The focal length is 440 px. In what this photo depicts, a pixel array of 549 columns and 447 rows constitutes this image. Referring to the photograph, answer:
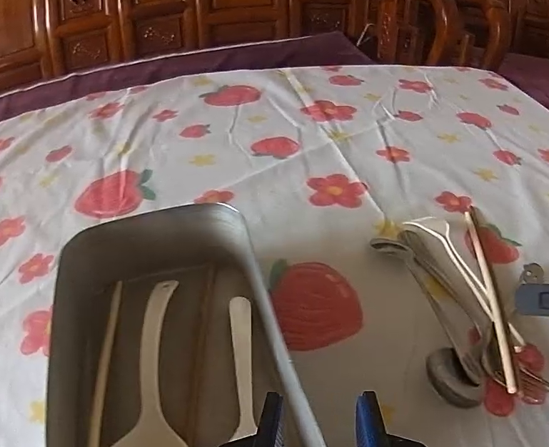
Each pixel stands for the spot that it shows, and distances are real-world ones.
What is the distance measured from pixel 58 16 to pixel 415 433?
134.3cm

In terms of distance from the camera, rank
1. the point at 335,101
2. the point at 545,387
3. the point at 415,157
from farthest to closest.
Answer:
the point at 335,101 → the point at 415,157 → the point at 545,387

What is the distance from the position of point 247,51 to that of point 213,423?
1063 mm

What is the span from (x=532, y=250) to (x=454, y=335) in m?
0.132

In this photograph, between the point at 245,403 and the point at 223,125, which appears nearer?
the point at 245,403

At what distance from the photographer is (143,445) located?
0.640 feet

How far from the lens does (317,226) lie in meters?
0.354

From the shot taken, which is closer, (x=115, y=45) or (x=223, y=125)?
(x=223, y=125)

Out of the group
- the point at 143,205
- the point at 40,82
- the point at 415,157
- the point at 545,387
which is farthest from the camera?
the point at 40,82

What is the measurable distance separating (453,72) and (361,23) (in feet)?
1.866

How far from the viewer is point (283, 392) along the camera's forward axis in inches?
9.22

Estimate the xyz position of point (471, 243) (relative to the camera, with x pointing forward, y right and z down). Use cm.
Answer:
(33.6, 16.1, 1.3)

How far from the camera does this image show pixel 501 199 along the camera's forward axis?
15.21 inches

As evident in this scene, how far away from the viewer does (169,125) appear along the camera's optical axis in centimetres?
51.6

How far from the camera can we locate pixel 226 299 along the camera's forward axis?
0.958 ft

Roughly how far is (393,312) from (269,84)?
43.0 centimetres

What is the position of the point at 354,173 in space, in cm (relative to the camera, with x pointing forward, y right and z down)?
(41.8, 7.6, -4.9)

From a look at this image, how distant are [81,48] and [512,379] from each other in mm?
1314

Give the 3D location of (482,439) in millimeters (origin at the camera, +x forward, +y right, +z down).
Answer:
(203, 116, 118)

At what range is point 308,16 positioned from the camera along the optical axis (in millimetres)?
1213

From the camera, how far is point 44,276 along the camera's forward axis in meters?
0.320

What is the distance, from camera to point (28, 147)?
51.0 cm

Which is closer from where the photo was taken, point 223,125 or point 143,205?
point 143,205
